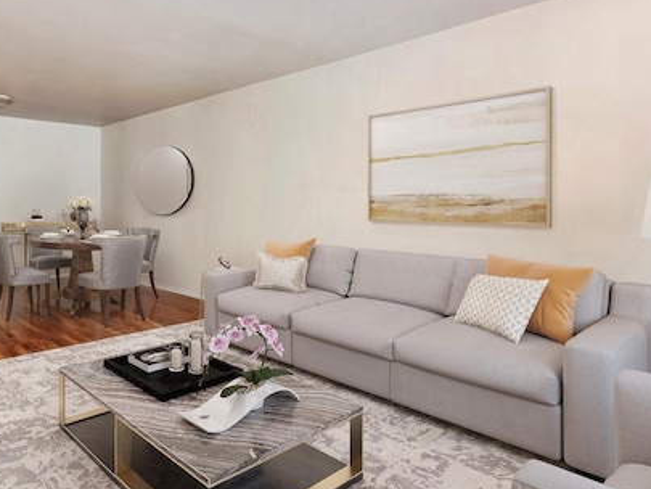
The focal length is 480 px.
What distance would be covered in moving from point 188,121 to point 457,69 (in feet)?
11.3

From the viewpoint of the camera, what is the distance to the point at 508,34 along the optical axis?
10.9 ft

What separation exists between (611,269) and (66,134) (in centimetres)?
707

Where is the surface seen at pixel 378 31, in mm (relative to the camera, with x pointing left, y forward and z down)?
(-369, 3512, -1551)

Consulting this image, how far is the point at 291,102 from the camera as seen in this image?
4.59 meters

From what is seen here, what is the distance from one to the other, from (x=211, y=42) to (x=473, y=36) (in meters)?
1.90

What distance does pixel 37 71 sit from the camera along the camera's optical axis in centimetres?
413

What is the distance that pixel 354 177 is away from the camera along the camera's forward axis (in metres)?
4.20

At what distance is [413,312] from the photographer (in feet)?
10.8

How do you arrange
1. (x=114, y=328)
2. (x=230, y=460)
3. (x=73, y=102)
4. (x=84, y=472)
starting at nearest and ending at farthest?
(x=230, y=460), (x=84, y=472), (x=114, y=328), (x=73, y=102)

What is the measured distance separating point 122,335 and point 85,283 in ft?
2.73

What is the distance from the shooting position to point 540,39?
319 cm

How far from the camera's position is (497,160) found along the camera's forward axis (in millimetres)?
3416

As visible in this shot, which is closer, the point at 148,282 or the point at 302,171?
the point at 302,171

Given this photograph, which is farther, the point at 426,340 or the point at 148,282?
the point at 148,282

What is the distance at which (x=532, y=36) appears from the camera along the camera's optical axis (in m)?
3.22

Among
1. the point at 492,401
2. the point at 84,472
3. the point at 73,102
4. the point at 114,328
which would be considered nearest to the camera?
the point at 84,472

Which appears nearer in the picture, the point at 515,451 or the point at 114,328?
the point at 515,451

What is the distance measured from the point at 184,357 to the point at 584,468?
184cm

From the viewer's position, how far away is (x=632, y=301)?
278 cm

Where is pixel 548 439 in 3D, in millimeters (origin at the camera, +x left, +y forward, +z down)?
(-976, 2379, 865)

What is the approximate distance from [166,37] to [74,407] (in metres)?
2.62

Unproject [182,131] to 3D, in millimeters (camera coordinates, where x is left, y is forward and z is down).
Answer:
(1819, 5847, -1437)
